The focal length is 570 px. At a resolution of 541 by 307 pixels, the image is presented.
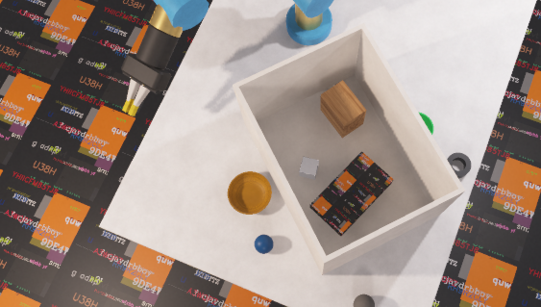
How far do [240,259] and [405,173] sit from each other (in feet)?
1.391

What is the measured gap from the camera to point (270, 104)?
51.30 inches

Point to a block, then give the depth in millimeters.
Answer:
(342, 109), 1260 millimeters

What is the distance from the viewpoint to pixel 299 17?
4.436ft

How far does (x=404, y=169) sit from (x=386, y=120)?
0.393 feet

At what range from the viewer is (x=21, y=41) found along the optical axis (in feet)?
7.332

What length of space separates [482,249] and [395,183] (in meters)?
0.764

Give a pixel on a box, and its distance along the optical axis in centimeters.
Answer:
(351, 193), 125.1 centimeters

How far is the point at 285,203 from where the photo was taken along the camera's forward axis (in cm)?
127.9

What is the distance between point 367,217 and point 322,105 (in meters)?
0.277

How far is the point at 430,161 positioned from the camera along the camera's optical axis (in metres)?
1.138

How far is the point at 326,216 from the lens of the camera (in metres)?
1.239

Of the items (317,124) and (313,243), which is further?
(317,124)

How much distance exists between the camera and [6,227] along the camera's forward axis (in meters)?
2.011

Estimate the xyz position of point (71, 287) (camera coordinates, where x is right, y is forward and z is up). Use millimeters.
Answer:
(-671, 1929, -452)

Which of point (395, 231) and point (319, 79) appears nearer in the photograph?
point (395, 231)

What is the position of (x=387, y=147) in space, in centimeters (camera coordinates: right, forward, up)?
(27.4, 131.5, 1.3)

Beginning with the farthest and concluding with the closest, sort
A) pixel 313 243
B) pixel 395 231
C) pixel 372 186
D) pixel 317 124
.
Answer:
pixel 317 124, pixel 372 186, pixel 395 231, pixel 313 243

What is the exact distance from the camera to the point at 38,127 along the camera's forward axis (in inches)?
83.44
